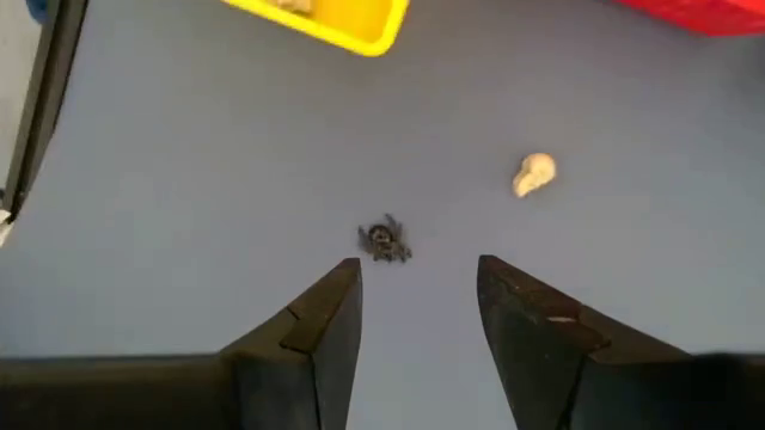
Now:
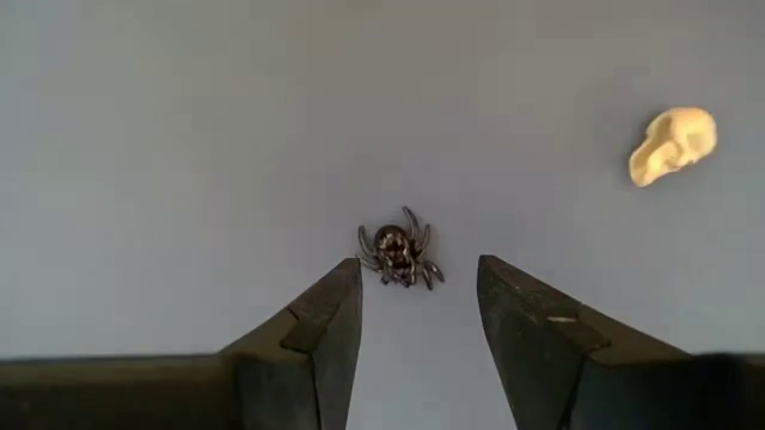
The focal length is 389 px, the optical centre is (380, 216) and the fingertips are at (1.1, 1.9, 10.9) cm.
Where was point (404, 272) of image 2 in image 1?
[387, 252]
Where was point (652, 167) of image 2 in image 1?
[521, 188]
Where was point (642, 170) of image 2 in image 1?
[518, 188]
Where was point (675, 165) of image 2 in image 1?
[534, 186]
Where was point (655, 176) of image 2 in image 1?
[525, 192]
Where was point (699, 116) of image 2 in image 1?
[545, 159]
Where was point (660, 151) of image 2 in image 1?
[525, 178]
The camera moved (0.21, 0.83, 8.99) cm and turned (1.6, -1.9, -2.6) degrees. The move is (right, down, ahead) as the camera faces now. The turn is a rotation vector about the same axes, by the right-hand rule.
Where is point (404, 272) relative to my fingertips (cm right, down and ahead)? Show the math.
Same point in image 1: (387, 252)
Lens distortion: small
With the camera's turn undone = (387, 252) rotated by (-1.6, 1.9, 2.6) degrees = (398, 264)
Disparity in y = 264 - 272 = -8 px, too small to triangulate
Depth ≈ 13.6 cm
Right of the camera = (x - centre x) · depth / focal length = (404 - 380) · 13.6 / 389 = 0.8 cm
Down from the camera = (y - centre y) · depth / focal length = (272 - 216) · 13.6 / 389 = 2.0 cm
From the fingertips = (right, down, depth) - fingertips = (0.8, 2.0, 13.6) - (1.1, 1.9, 10.9) = (-0.3, 0.1, 2.7) cm
Would the fingertips close on that exact spot? no
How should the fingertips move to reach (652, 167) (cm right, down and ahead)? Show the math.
Same point in image 1: (521, 188)
Lens distortion: small
With the camera's turn undone = (521, 188) rotated by (-1.6, 1.9, 2.6) degrees = (536, 205)
Disparity in x = 536 - 652 = -116 px
Pixels from centre = 536 - 380 = 156 px
Depth = (focal length · move right - pixels from centre · move ahead) / disparity = (389 · 0.21 - 156 · 8.99) / (-116) = (81.69 - 1402.44) / (-116) = -1320.75 / (-116) = 11.4 cm
Right of the camera = (x - centre x) · depth / focal length = (652 - 380) · 11.4 / 389 = 8.0 cm
Down from the camera = (y - centre y) · depth / focal length = (167 - 216) · 11.4 / 389 = -1.4 cm
From the fingertips = (right, down, depth) - fingertips = (8.0, -1.4, 11.4) - (1.1, 1.9, 10.9) = (6.9, -3.3, 0.5) cm
Would the fingertips close on that exact spot? no
